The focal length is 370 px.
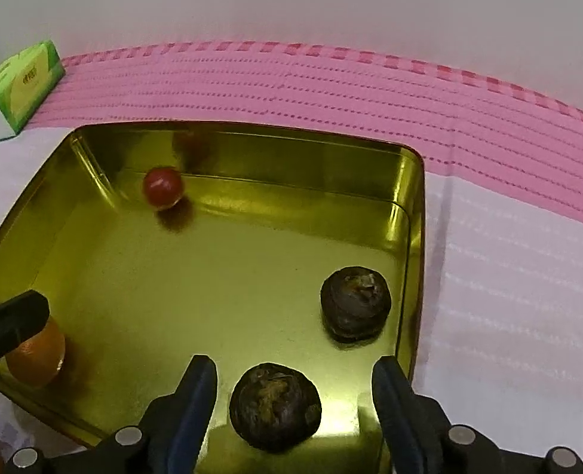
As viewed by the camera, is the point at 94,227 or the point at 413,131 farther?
the point at 413,131

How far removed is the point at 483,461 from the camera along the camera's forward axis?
61 mm

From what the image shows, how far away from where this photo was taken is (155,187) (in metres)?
0.214

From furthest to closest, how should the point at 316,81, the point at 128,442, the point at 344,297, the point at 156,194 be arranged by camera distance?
1. the point at 316,81
2. the point at 156,194
3. the point at 344,297
4. the point at 128,442

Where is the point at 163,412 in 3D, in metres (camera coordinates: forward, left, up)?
(0.084, 0.033, -0.045)

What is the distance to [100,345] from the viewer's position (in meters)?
0.182

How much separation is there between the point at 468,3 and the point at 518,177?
171mm

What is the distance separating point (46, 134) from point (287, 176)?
0.915 ft

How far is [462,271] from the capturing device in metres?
0.192

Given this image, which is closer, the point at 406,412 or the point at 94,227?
the point at 406,412

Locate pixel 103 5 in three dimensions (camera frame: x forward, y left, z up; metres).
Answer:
(0.357, 0.237, 0.302)

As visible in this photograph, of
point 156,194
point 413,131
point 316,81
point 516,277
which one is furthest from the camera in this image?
point 316,81

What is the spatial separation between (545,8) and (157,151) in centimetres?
35.3

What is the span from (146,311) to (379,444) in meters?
0.141

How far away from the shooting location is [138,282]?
204 millimetres

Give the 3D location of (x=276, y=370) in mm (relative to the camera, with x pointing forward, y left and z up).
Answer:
(148, 6, -56)

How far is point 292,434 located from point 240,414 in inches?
0.90

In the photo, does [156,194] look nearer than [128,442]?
No

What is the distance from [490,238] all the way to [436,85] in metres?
0.169

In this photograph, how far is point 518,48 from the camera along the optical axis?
27.0 cm

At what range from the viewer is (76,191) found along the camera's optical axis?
24.1 cm

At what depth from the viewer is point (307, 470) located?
140 mm

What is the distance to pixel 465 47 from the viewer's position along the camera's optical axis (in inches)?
11.55
